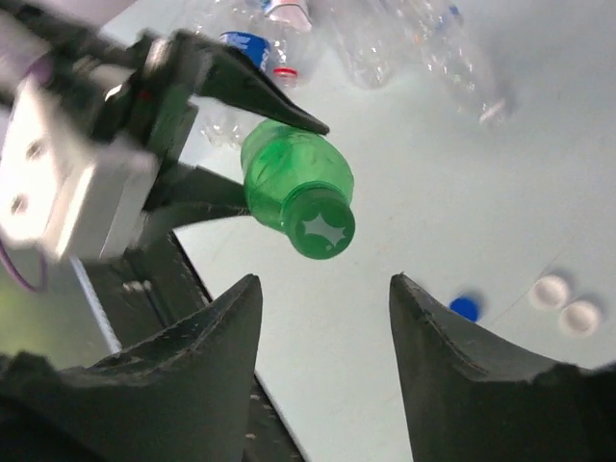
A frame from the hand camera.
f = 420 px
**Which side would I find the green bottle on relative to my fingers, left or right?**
left

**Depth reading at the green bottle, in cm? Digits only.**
20.1

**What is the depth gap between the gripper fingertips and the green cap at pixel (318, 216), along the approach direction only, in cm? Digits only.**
3.6

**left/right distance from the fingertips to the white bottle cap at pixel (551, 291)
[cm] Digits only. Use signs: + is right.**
+22.2

